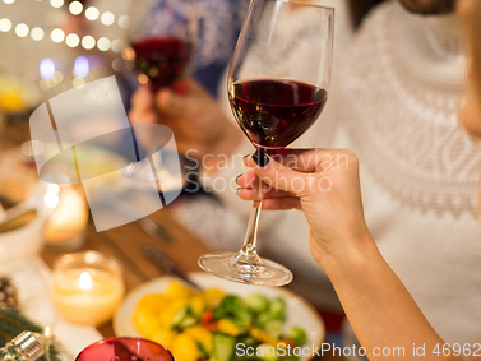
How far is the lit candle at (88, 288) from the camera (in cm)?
79.8
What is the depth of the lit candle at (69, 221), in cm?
99.8
